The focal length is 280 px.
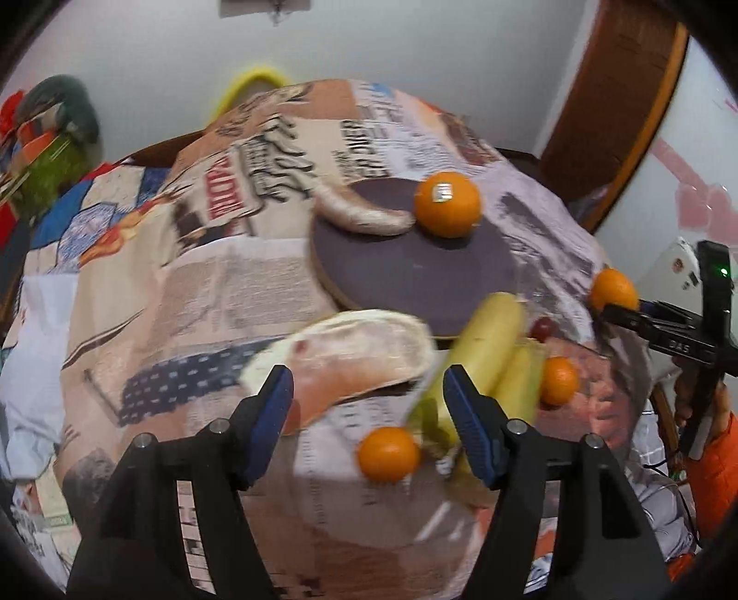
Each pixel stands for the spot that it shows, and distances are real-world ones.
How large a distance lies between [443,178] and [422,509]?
0.262 meters

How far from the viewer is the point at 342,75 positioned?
110.7 centimetres

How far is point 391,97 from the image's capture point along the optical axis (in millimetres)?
540

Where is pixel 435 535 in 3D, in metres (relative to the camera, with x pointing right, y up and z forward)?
(0.037, -0.135, 0.116)

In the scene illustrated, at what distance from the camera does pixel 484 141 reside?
1.869ft

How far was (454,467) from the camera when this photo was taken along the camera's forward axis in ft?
0.460

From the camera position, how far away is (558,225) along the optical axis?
0.364 m

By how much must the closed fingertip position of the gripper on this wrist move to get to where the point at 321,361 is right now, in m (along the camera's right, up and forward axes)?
(-0.028, -0.001, 0.026)

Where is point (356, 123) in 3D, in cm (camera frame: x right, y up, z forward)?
(-2.5, 31.6, 44.8)

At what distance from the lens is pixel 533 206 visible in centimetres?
37.0

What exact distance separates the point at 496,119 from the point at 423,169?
1.810 meters

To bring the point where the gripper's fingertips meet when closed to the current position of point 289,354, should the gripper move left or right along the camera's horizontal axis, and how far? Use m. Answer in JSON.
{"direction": "left", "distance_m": 0.046}

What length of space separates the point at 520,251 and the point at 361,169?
233mm

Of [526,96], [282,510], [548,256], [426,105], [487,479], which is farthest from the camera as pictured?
[526,96]

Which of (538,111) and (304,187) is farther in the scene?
(538,111)

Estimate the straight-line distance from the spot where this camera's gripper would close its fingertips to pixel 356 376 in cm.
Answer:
2.9

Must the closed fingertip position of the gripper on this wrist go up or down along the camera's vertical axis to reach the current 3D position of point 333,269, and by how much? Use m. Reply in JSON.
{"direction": "up", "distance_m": 0.056}

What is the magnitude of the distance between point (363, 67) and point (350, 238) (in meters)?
1.405

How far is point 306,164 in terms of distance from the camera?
352mm

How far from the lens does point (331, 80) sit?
1.679 feet

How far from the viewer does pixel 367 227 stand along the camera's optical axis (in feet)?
0.791

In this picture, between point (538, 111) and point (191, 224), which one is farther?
point (538, 111)

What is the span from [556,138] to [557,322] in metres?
2.300

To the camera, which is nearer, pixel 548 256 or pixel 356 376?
pixel 356 376

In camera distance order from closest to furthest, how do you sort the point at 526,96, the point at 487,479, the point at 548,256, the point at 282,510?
the point at 487,479, the point at 282,510, the point at 548,256, the point at 526,96

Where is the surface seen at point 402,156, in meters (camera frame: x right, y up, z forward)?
(0.051, 0.222, 0.408)

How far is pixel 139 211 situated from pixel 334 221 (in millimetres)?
241
